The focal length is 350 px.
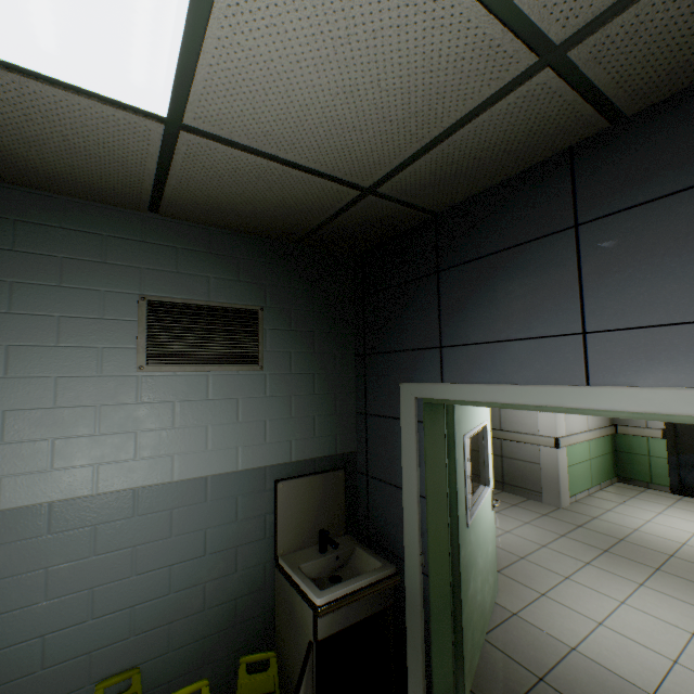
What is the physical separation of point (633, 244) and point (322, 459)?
231cm

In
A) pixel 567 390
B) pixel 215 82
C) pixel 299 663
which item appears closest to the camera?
pixel 215 82

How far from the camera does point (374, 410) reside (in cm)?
275

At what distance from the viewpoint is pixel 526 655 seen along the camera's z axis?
2766 mm

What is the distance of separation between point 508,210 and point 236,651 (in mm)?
3198

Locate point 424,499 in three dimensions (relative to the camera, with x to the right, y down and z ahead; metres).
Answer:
(0.51, 1.00, 2.28)

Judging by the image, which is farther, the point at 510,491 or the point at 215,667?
the point at 510,491

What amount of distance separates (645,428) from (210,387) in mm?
7960

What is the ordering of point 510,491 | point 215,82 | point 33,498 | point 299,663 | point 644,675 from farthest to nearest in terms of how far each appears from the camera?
point 510,491 → point 644,675 → point 299,663 → point 33,498 → point 215,82

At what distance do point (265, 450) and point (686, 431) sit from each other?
7.71 m

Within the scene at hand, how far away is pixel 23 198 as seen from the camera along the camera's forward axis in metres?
1.87

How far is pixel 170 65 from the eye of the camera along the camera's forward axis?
115cm

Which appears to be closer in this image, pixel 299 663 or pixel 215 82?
pixel 215 82

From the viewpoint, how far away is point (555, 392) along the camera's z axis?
1.60 meters

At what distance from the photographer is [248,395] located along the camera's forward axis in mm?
2465

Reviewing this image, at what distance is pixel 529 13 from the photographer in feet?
3.29

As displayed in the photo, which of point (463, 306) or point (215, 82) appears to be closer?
point (215, 82)

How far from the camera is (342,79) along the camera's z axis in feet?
4.00

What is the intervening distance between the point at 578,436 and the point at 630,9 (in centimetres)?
664

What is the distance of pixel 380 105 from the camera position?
1.34m

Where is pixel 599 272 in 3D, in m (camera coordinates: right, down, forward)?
(1.08, -0.32, 1.49)

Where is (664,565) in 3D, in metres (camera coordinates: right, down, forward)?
(3.65, 2.52, 4.00)

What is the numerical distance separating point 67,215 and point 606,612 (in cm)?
530
